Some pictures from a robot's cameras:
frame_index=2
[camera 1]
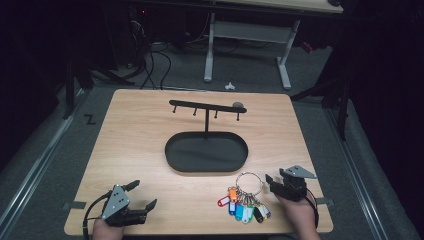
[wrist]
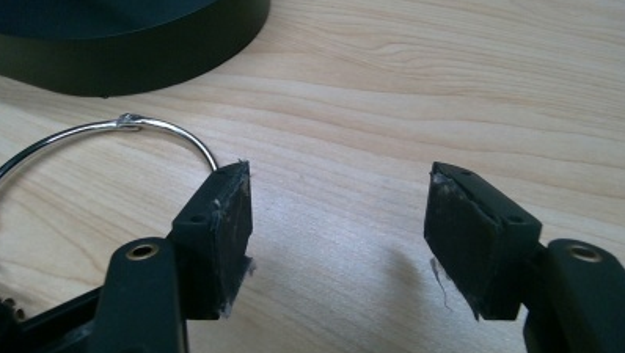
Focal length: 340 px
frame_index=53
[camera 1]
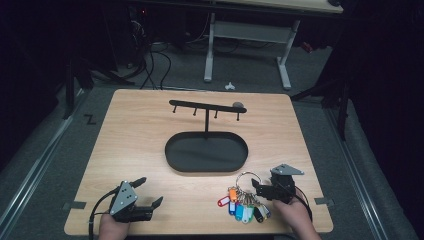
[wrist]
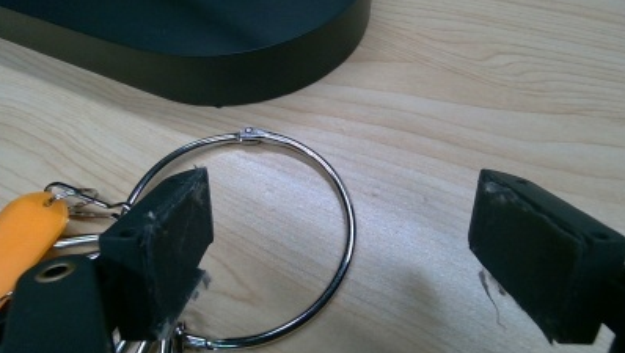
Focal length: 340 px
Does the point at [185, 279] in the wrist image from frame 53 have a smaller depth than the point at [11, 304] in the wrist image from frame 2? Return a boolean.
True
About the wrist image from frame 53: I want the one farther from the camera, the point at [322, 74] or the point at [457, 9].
The point at [457, 9].
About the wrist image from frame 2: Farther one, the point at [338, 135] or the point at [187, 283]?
The point at [338, 135].
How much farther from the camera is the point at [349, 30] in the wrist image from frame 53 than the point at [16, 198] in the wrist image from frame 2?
3.0 cm.
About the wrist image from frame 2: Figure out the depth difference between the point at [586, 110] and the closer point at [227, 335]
5.4 cm.
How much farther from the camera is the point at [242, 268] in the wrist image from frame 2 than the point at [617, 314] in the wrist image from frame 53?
2.6 cm.
